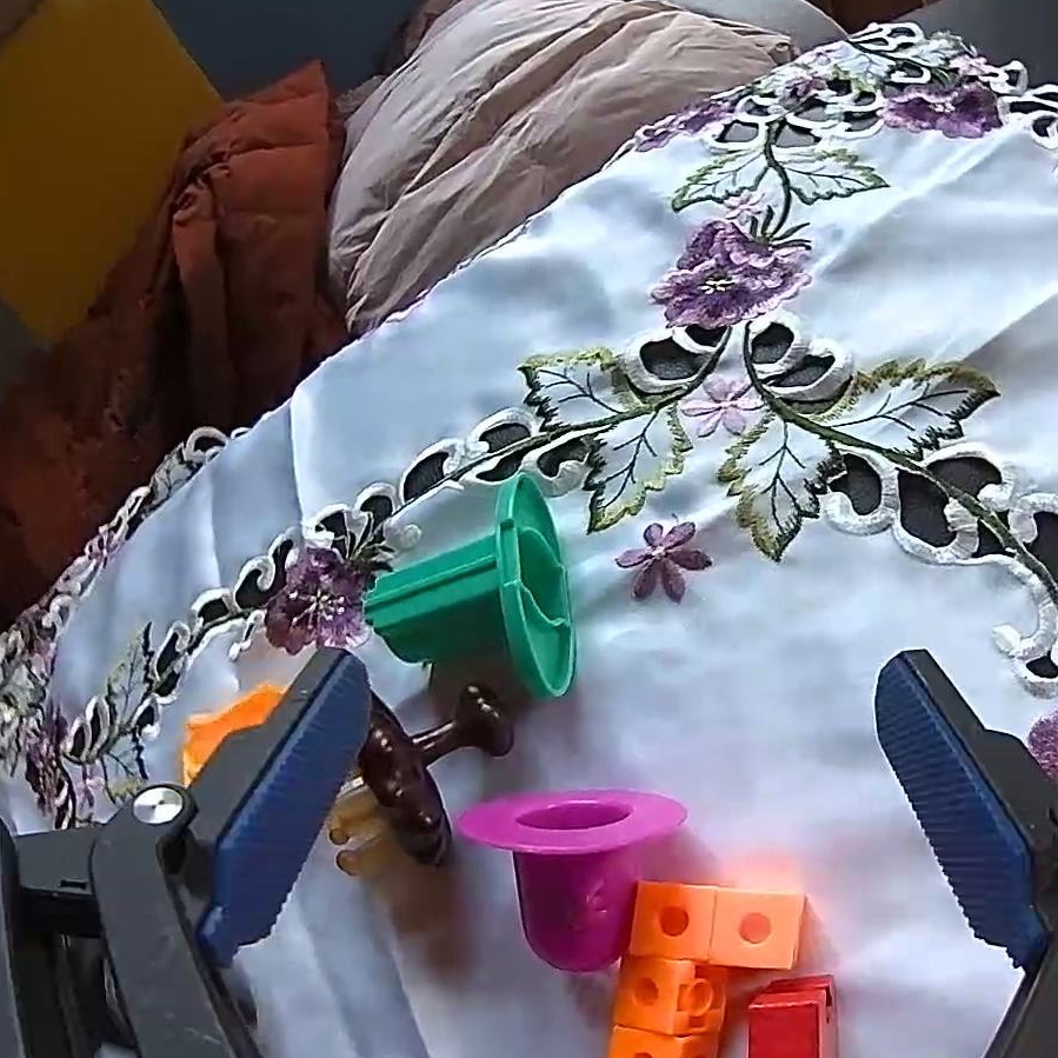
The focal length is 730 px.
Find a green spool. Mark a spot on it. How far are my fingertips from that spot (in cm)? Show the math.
Where the fingertips would meet: at (628, 654), depth ~ 12.9 cm
Green spool: at (498, 590), depth ~ 20.2 cm
Forward = object depth - fingertip depth = 20.2 - 12.9 = 7.3 cm
Right of the fingertips ~ -3.6 cm
Down from the fingertips ~ 0.2 cm
Distance = sqrt(forward**2 + right**2 + down**2) = sqrt(7.3**2 + (-3.6)**2 + 0.2**2) = 8.1 cm
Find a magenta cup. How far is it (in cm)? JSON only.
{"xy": [577, 845], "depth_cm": 14.3}
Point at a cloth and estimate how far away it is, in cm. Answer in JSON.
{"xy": [891, 351], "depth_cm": 23.6}
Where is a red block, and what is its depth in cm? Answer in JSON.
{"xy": [792, 1015], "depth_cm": 11.5}
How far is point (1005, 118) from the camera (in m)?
0.280
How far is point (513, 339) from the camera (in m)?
0.314
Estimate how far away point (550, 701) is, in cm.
21.4
